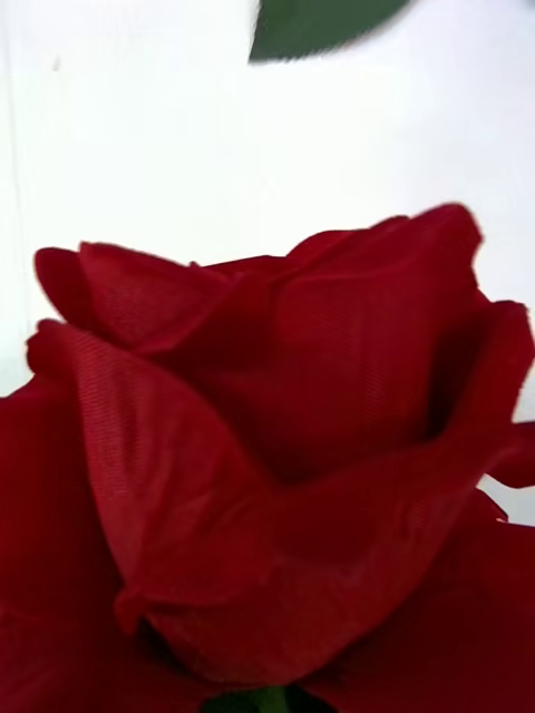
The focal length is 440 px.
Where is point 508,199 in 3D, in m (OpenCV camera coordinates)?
(0.084, -0.054, 0.148)

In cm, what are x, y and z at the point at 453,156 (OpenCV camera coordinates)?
(6.6, -7.0, 15.0)

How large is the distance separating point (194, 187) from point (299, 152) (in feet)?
0.145

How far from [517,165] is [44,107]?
0.190 metres

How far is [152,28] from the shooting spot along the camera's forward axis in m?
0.168

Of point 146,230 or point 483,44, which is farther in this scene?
point 146,230

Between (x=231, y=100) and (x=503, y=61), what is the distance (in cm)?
9.3

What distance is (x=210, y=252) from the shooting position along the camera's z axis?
180 mm

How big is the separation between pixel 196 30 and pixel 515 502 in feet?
0.714

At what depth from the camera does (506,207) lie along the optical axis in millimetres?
149

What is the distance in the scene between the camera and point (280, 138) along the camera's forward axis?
16.4cm

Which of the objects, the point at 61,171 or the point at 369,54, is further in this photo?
the point at 61,171

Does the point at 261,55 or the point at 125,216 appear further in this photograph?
the point at 125,216

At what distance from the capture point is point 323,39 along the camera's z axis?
0.497 ft

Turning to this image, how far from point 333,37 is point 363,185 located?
51 millimetres

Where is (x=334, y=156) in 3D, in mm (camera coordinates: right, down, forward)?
(27, -74, 160)

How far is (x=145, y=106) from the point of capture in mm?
175

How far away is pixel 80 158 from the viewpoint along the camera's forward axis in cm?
18.7

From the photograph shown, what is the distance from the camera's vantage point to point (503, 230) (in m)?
0.150

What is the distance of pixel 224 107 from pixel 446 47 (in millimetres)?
79

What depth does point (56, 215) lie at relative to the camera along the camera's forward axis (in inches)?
7.71
